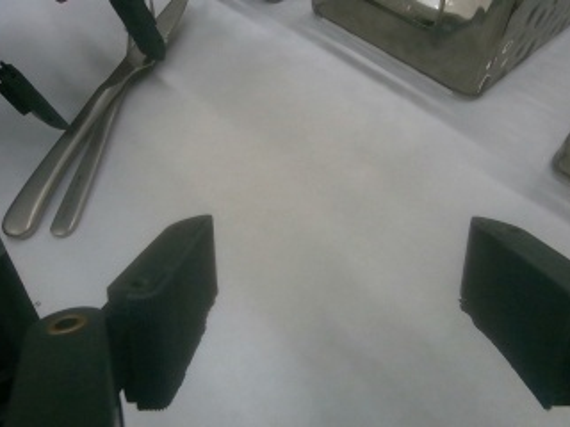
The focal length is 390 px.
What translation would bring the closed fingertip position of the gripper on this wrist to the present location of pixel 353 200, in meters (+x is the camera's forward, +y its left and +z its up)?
(0.089, -0.022, 0.014)

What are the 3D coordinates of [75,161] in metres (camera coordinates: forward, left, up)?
(0.238, 0.125, 0.032)

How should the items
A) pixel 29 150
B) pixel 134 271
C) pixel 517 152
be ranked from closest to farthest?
pixel 134 271, pixel 517 152, pixel 29 150

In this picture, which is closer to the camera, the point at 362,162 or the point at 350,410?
the point at 350,410

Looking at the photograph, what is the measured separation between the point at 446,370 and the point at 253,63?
8.86 inches

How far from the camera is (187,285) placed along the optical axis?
8.0 centimetres

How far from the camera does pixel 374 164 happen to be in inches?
8.36

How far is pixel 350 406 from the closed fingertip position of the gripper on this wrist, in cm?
7.9

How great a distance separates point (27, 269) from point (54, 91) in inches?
5.50

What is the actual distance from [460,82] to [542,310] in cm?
18.9

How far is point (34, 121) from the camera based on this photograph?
0.262 meters

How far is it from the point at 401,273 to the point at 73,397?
15.0cm

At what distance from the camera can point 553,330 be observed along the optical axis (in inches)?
2.69

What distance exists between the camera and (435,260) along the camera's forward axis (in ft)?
0.583

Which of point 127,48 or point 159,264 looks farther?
point 127,48

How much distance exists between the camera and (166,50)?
29.2cm

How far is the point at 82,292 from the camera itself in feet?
0.626

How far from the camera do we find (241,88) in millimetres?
259

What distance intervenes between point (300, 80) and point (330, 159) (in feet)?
0.234

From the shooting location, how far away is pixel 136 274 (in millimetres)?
72

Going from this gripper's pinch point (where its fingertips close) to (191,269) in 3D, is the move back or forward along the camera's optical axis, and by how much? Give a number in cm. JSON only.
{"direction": "back", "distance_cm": 3.0}

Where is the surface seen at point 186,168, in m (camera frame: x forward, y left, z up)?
(0.227, 0.057, 0.026)

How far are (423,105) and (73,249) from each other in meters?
0.213

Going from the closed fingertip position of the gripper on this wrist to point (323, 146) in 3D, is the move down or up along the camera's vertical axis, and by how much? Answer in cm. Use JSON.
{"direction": "up", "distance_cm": 4.5}

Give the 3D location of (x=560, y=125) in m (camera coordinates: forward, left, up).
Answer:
(0.212, -0.157, 0.050)

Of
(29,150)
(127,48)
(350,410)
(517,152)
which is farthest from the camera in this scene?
(127,48)

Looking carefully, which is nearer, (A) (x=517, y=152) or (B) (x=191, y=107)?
(A) (x=517, y=152)
